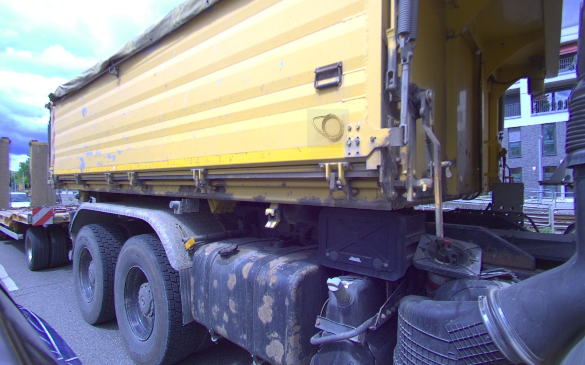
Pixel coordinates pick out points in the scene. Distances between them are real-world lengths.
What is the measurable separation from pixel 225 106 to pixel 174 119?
353mm

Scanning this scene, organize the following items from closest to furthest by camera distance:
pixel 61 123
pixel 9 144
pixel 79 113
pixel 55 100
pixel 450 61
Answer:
pixel 450 61 < pixel 79 113 < pixel 61 123 < pixel 55 100 < pixel 9 144

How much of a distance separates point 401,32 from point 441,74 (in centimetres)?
32

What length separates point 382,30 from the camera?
42.3 inches

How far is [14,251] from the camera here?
7.51 metres

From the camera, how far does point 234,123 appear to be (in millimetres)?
1910

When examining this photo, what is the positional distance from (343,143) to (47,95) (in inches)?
170

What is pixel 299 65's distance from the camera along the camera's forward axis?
134cm

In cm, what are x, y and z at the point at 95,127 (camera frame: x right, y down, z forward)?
(-184, -50, 290)

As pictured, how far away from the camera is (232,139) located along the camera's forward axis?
6.31 ft

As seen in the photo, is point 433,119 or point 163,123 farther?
point 163,123

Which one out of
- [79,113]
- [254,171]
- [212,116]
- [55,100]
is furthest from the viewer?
[55,100]

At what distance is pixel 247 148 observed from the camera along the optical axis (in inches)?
74.3

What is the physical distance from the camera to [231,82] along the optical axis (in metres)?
1.58

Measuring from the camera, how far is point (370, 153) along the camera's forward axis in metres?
1.15

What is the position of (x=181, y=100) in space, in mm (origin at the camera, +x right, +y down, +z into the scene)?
(-570, -420, 1623)

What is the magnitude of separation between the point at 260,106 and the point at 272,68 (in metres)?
0.42

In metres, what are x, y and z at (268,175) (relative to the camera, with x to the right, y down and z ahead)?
(-0.10, -0.03, 1.52)

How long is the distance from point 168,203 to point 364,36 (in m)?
2.42

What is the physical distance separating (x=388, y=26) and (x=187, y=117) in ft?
3.49

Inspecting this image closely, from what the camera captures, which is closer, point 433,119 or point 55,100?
point 433,119

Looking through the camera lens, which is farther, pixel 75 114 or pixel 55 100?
pixel 55 100

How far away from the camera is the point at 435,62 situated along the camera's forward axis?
4.27 feet
